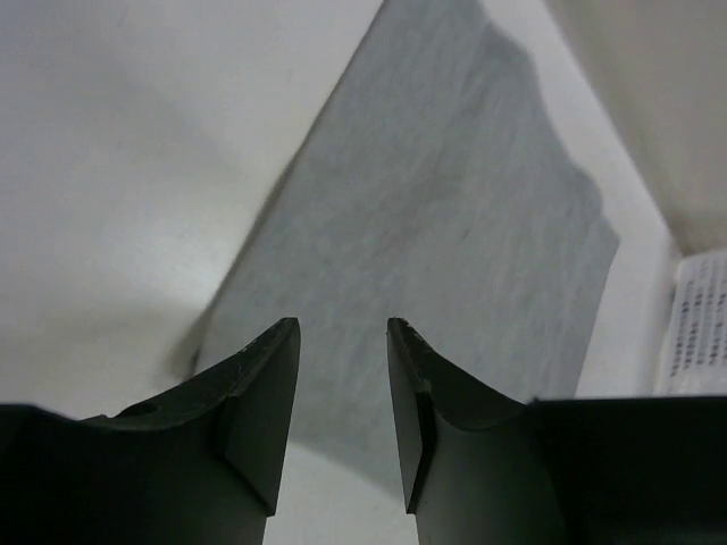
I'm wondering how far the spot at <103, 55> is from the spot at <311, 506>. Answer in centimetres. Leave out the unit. 24.0
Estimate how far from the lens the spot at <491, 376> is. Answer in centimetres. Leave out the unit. 35.0
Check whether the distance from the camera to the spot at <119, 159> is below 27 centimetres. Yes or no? Yes
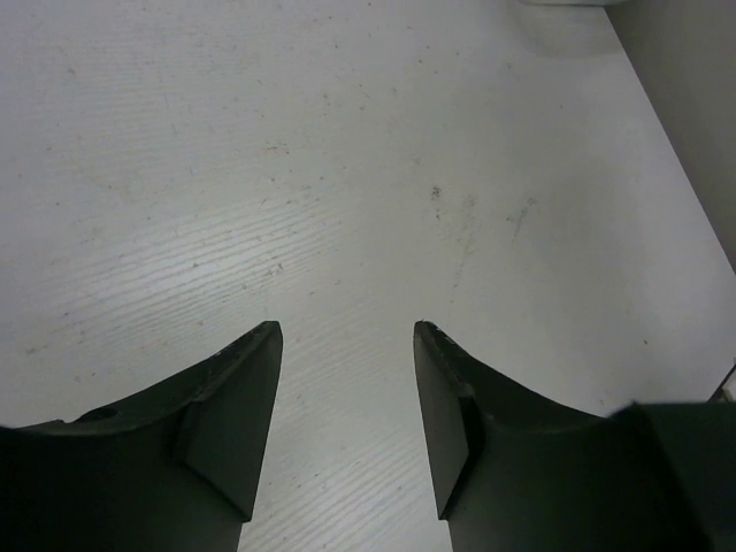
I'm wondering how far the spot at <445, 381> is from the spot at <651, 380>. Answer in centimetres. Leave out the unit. 37.4
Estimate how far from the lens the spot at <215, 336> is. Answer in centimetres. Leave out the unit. 21.8
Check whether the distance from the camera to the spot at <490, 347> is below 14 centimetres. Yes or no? No
